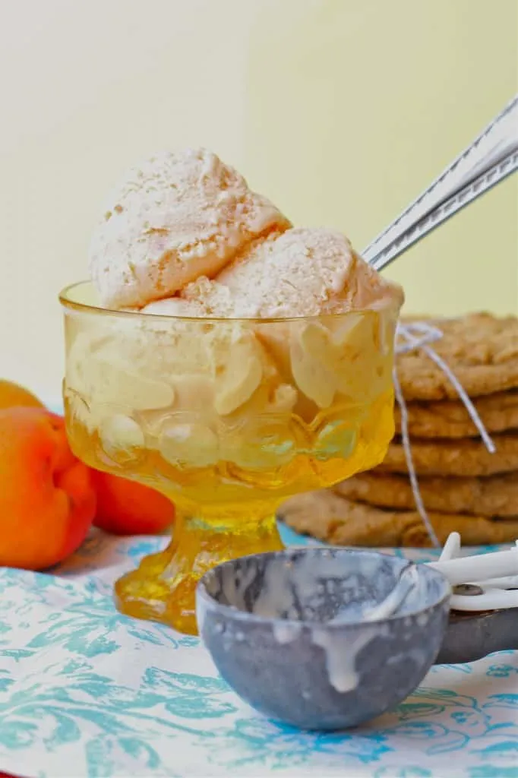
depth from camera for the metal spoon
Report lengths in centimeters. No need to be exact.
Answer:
53
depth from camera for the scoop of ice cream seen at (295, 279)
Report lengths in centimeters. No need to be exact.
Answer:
49
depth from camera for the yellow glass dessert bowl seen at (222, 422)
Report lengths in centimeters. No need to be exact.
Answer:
47
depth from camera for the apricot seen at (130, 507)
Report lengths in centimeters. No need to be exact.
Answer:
59
